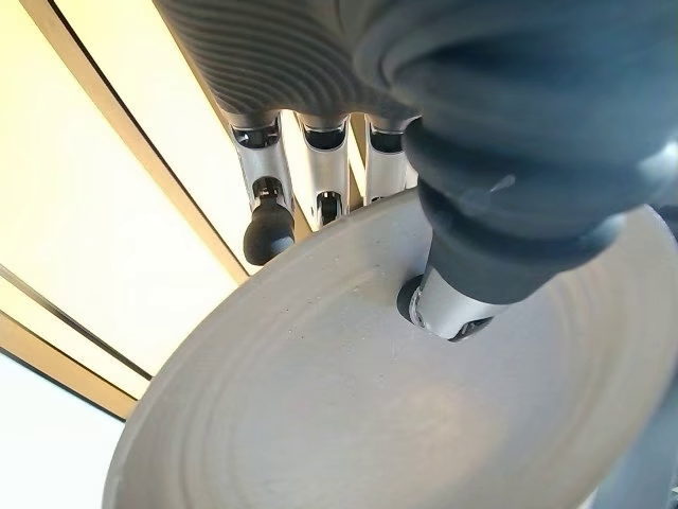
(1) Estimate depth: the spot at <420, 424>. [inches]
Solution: It's about 6.2 inches away.
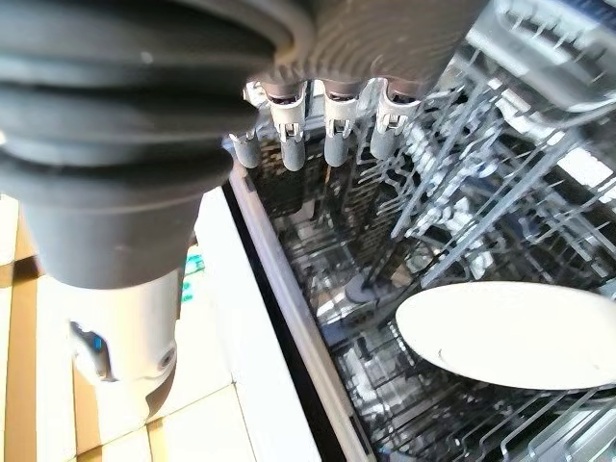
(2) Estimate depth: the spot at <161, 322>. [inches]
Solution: It's about 2.8 inches away.
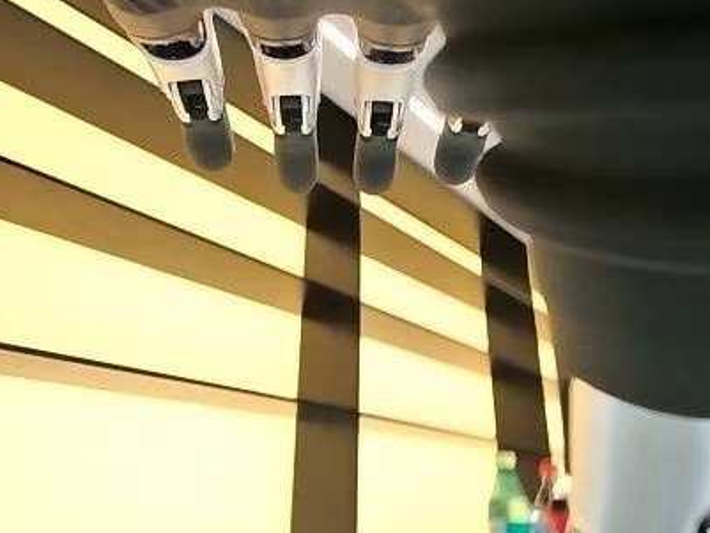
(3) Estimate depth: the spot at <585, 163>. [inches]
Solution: It's about 2.3 inches away.
